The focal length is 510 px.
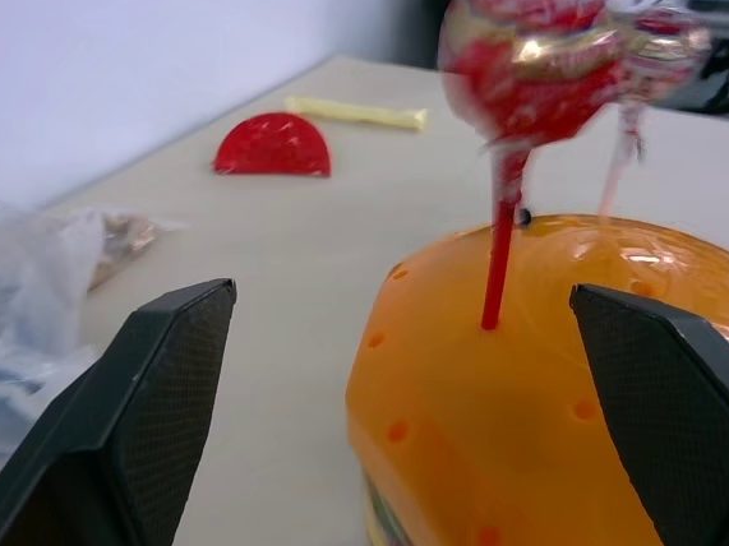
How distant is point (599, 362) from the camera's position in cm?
9.0

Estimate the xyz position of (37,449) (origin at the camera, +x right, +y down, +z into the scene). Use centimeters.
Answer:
(-3.7, 2.0, 5.7)

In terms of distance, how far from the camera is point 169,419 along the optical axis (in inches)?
2.76

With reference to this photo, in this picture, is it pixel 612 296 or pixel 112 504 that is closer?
pixel 112 504

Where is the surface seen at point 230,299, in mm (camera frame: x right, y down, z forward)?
(-27, 5, 103)

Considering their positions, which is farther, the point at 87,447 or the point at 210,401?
the point at 210,401

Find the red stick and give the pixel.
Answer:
[498,248]

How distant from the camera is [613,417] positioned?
84 millimetres

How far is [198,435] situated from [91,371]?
0.02m

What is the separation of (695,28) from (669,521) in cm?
10.7

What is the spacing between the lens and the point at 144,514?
0.212ft

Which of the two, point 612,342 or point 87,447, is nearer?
point 87,447

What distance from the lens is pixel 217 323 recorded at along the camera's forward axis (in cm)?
9.3

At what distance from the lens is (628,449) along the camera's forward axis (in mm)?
80

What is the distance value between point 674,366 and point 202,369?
7.2 centimetres

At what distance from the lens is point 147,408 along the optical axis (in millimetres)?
65

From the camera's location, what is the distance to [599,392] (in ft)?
0.29

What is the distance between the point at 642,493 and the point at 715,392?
23 millimetres
